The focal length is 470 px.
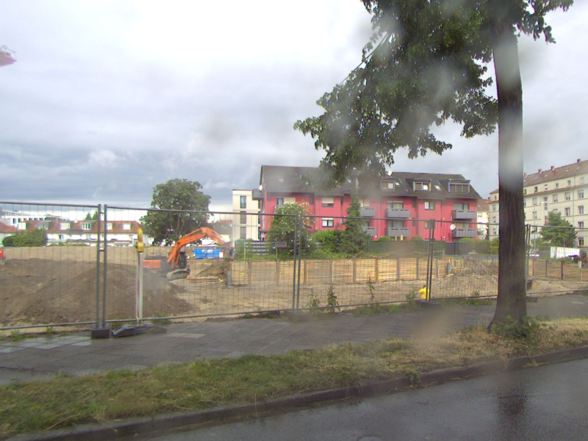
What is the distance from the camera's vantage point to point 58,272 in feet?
94.2

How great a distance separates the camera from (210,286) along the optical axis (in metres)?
40.5

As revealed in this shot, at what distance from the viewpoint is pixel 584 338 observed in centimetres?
698

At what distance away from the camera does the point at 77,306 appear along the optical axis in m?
26.5

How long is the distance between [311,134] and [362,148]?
155cm

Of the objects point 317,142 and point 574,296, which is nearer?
point 317,142

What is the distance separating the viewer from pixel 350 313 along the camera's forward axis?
938 cm

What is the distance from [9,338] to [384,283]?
31.1 meters

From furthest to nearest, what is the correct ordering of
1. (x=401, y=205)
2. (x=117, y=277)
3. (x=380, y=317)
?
(x=401, y=205) > (x=117, y=277) > (x=380, y=317)

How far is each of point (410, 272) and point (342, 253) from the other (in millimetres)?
9042

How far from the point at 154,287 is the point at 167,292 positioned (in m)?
2.60

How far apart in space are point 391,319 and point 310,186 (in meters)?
2.81

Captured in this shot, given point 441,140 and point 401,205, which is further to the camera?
point 401,205

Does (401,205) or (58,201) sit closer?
(58,201)

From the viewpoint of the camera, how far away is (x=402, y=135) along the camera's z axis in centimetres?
766

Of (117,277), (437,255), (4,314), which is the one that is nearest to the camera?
(4,314)

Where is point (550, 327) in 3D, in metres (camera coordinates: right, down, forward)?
(4.06, 1.62, 7.01)

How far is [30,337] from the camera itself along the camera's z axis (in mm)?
21742

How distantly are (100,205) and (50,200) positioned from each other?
670 mm

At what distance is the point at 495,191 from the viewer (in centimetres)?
729

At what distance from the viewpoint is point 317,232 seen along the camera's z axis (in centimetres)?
5602

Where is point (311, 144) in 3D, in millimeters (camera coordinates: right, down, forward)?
(319, -1265, 8118)

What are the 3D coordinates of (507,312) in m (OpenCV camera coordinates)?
(3.36, 1.37, 7.02)
